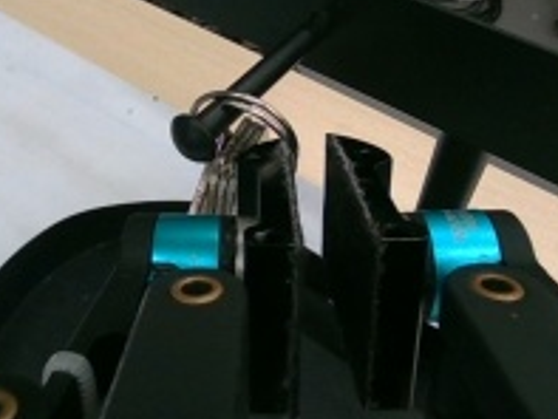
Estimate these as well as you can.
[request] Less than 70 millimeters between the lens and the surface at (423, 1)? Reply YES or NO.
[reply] NO
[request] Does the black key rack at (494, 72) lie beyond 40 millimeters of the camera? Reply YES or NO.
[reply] YES
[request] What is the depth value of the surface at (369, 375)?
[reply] Approximately 86 millimeters
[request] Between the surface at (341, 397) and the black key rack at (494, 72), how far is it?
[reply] Approximately 187 millimeters
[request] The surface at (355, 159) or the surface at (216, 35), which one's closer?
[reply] The surface at (355, 159)
